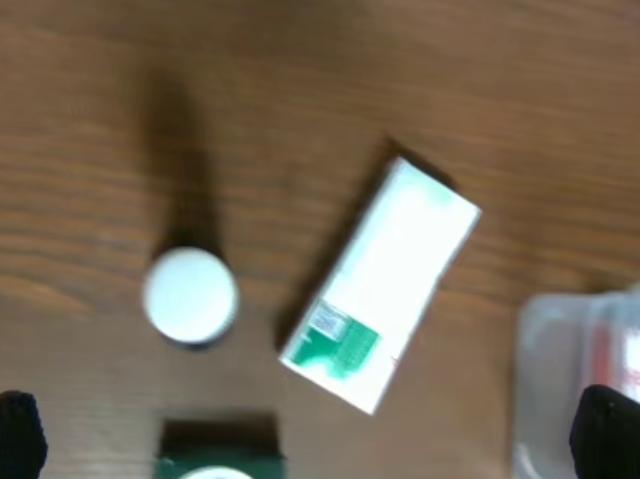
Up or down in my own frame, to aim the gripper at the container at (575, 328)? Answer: down
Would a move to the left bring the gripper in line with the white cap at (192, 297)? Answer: yes
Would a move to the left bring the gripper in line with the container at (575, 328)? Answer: no
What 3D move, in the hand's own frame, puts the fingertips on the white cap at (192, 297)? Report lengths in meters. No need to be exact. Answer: left: 0.03 meters / down: 0.03 meters / forward: 0.08 meters
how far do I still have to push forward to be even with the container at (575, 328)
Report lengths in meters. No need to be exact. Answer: 0.14 meters
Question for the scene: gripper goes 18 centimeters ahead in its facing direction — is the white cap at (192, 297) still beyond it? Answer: no
